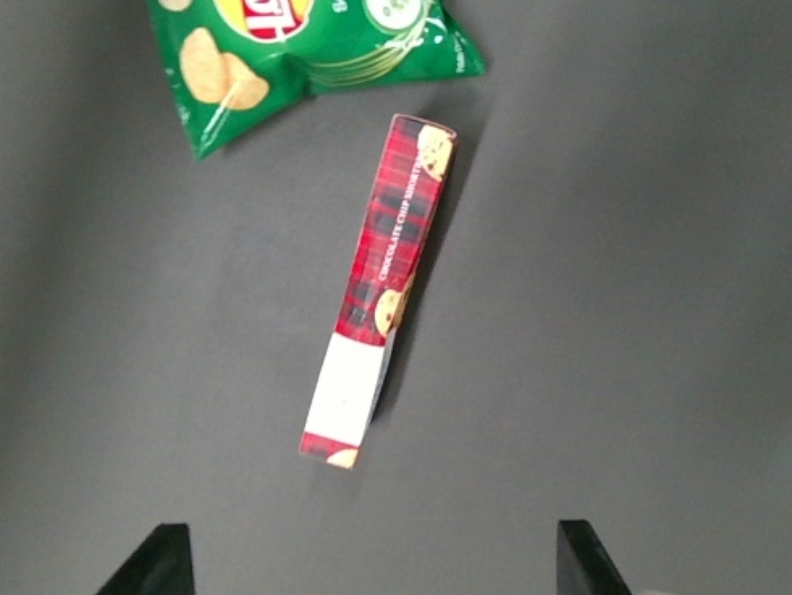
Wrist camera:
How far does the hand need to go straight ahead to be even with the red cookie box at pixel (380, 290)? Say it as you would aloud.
twenty-five centimetres
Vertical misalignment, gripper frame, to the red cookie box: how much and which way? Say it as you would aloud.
up: three centimetres
